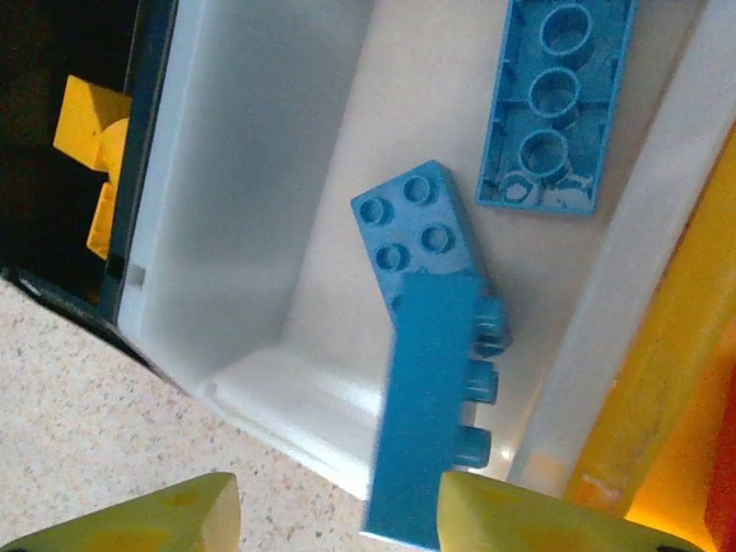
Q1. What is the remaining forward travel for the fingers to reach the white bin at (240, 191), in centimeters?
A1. 8.9 centimeters.

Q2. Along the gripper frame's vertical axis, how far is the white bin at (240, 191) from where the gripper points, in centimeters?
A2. Up by 3.6 centimeters.

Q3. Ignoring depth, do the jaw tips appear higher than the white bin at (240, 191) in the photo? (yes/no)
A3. No.

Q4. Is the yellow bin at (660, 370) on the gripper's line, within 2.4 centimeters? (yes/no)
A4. no

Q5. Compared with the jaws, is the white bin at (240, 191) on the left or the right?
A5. Left!

